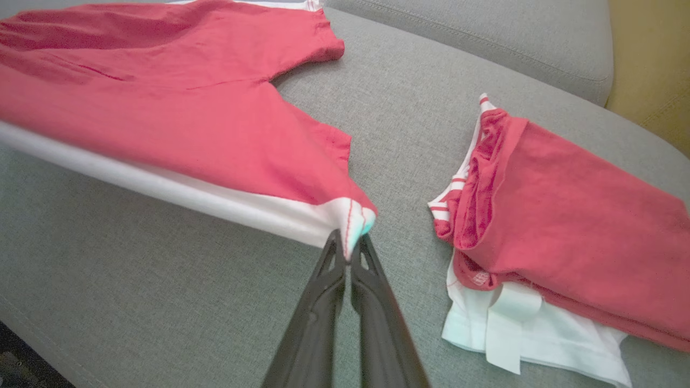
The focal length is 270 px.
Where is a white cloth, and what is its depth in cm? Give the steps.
Position in the image: (517, 328)
Endpoints: (452, 302), (628, 373)
Size in the image = √((628 − 452)² + (373 − 302)²) = 190 px
Real size ≈ 11.9 cm
Distance from the camera = focal length × real size / size in the image = 270 × 11.9 / 190 = 16.9 cm
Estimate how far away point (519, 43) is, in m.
0.42
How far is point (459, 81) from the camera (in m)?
0.29
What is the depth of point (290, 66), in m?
0.26
